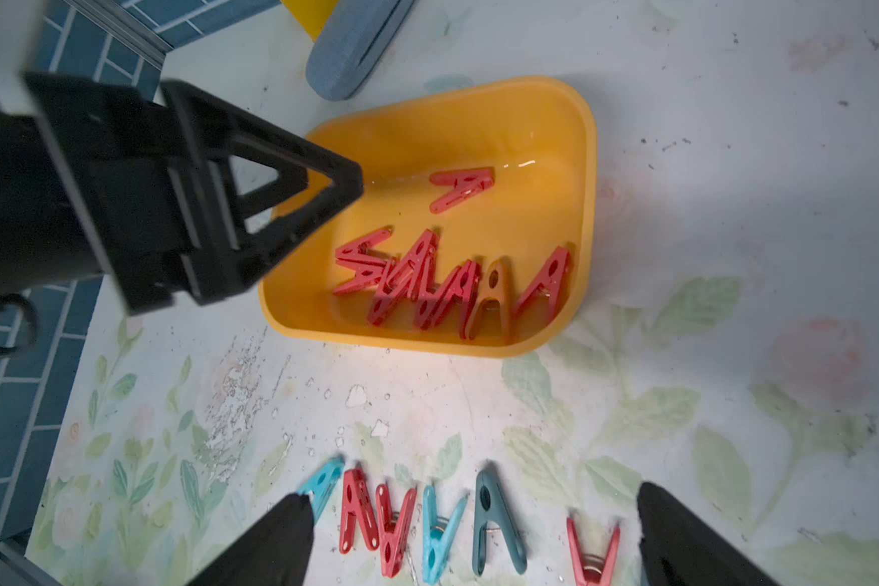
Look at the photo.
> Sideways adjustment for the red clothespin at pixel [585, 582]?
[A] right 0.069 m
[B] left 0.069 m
A
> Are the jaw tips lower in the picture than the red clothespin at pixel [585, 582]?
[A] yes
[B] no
B
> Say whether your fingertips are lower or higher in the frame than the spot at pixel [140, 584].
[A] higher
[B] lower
A
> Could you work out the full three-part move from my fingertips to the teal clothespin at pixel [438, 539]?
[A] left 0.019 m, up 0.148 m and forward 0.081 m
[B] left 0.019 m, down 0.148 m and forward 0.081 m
B
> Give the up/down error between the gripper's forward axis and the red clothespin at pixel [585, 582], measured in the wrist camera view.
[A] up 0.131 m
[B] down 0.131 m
B
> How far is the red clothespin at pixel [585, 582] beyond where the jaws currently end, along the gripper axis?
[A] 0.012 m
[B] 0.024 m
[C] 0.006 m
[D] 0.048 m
D
